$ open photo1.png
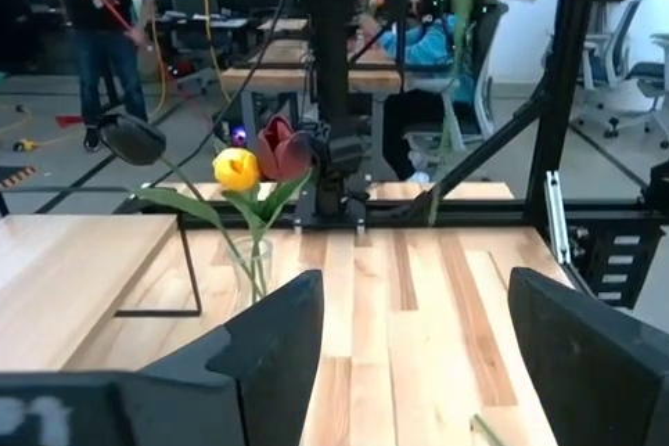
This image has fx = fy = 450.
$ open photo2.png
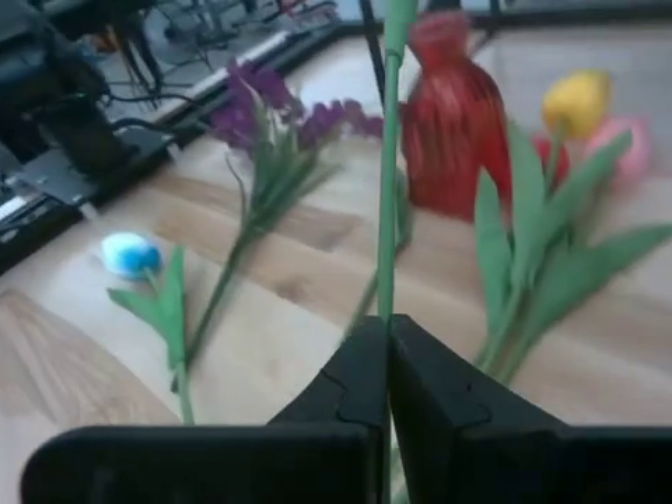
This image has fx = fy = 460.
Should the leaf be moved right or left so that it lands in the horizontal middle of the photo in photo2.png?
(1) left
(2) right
1
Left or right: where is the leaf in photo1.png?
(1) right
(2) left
2
